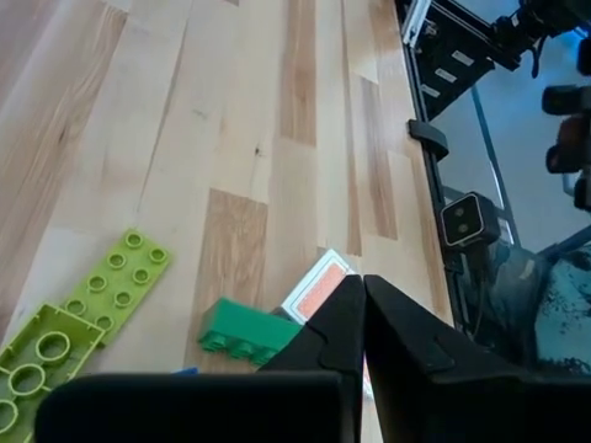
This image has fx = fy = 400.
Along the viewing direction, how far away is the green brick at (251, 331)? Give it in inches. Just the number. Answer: 9.3
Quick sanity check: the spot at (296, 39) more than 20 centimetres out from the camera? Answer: yes
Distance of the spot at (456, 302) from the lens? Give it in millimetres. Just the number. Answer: 368
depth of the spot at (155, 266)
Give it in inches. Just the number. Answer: 9.9
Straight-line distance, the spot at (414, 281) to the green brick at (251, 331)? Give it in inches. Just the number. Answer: 7.0
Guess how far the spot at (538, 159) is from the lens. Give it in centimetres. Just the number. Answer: 261.3
